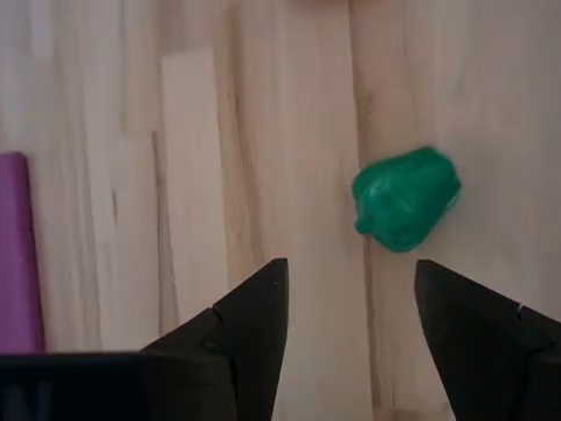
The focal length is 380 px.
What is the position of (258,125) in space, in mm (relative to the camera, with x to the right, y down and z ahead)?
(-13, -55, 249)

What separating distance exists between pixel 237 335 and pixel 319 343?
188 mm

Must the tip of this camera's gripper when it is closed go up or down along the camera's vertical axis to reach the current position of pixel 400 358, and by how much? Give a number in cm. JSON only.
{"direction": "down", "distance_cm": 6.9}

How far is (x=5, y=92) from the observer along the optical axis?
0.329 metres

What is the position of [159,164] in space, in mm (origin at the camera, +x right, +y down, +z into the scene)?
(-85, -33, 278)

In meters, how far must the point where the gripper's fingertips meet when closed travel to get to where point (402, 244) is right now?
0.080

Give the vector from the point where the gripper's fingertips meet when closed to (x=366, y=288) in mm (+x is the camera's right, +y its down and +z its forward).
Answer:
(32, 27, 119)

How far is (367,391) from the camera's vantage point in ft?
0.749

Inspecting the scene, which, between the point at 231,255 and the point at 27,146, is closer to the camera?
the point at 231,255

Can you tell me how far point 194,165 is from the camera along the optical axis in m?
0.267

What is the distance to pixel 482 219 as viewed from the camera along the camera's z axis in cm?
20.2

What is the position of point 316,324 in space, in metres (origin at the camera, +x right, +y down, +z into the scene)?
(0.023, 0.073, 0.239)

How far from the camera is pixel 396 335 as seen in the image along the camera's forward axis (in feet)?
0.725

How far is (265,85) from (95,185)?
153 millimetres

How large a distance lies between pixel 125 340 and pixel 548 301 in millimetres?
285

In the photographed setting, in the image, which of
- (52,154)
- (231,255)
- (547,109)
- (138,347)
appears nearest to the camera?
(547,109)

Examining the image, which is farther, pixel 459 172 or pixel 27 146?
pixel 27 146

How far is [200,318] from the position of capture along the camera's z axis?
2.82 inches

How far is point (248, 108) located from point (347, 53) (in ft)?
0.236

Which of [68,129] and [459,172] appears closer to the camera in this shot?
[459,172]

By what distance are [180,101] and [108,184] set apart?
85mm

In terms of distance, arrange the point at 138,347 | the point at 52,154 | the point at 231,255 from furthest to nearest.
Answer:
the point at 52,154
the point at 138,347
the point at 231,255

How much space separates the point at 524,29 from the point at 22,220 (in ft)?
1.224

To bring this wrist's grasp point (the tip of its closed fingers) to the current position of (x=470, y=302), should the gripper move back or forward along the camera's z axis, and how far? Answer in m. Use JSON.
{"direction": "back", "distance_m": 0.034}

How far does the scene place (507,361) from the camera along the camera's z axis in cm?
6.0

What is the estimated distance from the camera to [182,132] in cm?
27.0

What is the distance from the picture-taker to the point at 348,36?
8.88 inches
